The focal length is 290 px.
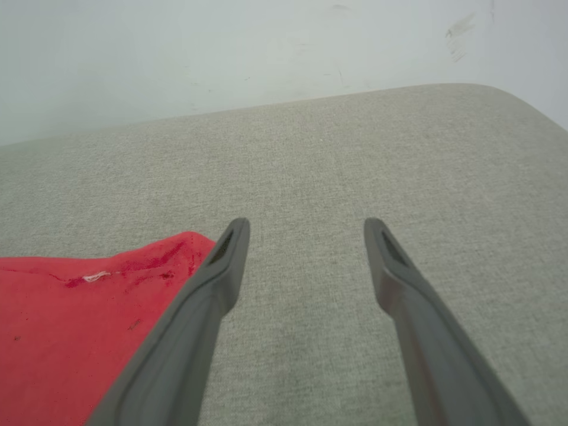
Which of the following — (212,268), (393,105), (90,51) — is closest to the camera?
(212,268)

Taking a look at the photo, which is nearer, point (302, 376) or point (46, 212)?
point (302, 376)

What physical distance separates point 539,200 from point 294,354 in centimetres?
20.7

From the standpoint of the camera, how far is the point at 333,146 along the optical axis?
273 mm

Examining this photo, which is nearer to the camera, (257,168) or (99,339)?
(99,339)

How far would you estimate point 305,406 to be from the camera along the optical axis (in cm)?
13.5

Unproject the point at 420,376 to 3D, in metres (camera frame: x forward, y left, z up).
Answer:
(0.063, -0.031, -0.037)

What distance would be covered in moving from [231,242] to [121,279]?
12.8 centimetres

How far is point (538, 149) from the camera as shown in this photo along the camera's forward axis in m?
0.240

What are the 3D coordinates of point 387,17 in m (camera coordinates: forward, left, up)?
(0.442, -0.164, 0.312)

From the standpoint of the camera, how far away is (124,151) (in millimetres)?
320

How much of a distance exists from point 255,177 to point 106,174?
0.150m

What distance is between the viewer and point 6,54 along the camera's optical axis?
1.511 feet

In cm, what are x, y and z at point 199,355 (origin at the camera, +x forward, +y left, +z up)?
(6.7, 1.9, -3.3)

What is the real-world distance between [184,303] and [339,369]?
10.2cm

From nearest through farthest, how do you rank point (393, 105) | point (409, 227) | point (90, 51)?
point (409, 227) → point (393, 105) → point (90, 51)

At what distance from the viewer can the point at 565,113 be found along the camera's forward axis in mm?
564

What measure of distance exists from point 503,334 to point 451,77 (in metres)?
0.520

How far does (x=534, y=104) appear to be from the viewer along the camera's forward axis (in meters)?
0.546

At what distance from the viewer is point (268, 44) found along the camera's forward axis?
466mm

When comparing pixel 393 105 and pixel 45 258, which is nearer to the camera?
pixel 45 258

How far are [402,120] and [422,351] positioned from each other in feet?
0.925

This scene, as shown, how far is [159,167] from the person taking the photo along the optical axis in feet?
0.930
